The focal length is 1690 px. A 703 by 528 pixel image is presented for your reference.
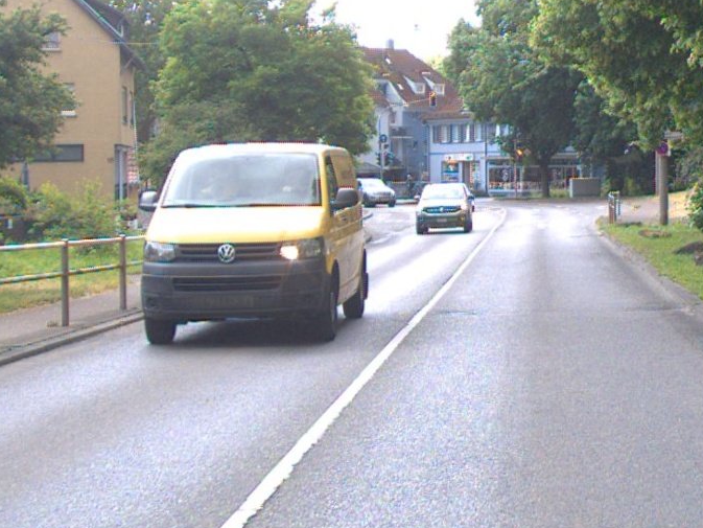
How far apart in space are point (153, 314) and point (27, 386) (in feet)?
23.7

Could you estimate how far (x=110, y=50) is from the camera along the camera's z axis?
232ft

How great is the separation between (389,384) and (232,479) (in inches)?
169

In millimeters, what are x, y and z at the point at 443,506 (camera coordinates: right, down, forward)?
(452, 1132, 8344)

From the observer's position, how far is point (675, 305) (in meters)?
21.1

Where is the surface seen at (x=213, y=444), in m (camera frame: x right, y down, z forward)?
(-0.81, 1.03, 10.40)

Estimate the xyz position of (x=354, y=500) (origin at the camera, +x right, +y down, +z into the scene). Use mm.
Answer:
(22, 1110, 8469)

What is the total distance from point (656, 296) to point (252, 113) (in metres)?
28.8

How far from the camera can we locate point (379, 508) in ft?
27.2

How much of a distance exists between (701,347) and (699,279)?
789 cm

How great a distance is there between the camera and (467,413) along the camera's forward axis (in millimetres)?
11519

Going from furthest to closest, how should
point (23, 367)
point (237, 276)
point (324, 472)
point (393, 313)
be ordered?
point (393, 313)
point (237, 276)
point (23, 367)
point (324, 472)

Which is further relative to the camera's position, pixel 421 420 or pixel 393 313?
pixel 393 313

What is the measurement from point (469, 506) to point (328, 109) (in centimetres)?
4211

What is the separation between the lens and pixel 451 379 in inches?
541

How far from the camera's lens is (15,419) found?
38.7 ft

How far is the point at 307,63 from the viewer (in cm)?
4937

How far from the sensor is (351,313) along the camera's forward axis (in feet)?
59.9

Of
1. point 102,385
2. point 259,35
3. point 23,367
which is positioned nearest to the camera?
point 102,385

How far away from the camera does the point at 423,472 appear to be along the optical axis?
9376mm

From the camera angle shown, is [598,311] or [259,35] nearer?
[598,311]

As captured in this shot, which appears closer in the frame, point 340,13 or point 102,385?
point 102,385

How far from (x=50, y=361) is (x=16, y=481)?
6544mm
